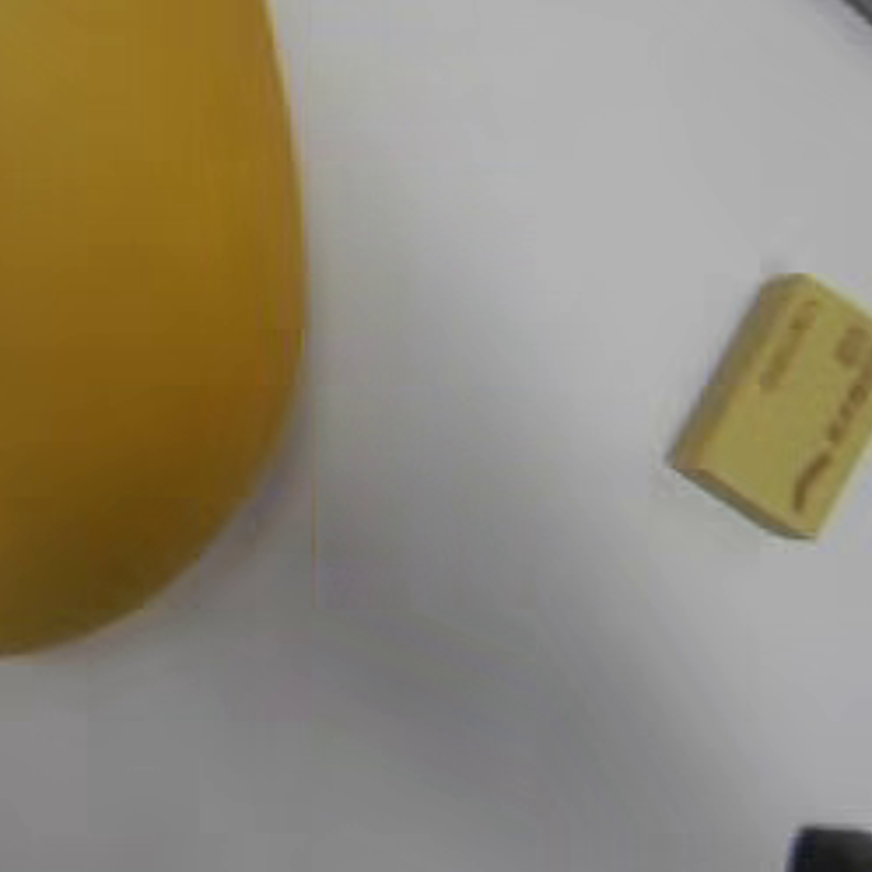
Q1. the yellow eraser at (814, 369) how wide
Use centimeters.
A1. 2.3 cm.

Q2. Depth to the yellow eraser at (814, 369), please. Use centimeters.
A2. 23.8 cm.

